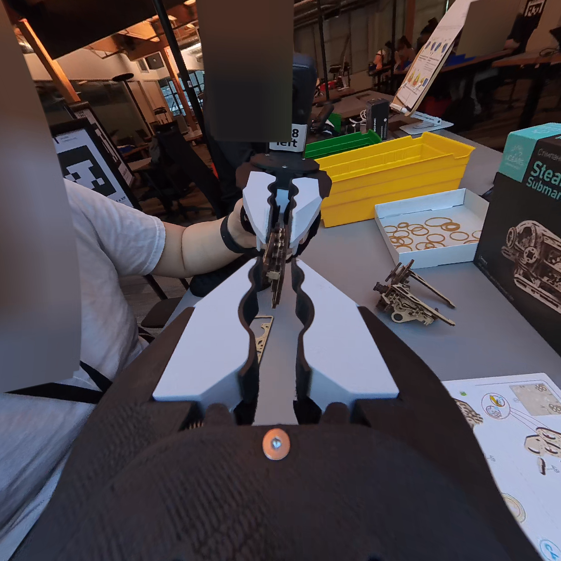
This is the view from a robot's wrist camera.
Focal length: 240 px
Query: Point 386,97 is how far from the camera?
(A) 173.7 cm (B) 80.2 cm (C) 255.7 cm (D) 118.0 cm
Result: A
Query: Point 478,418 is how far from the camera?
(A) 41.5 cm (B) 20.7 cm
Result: B
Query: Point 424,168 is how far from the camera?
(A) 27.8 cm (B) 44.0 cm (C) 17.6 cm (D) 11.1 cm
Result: B
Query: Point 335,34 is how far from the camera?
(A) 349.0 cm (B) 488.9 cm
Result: B
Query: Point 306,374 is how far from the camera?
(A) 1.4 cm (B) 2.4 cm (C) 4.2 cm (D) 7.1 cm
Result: D
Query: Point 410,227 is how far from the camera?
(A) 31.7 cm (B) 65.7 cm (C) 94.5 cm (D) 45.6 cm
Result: D
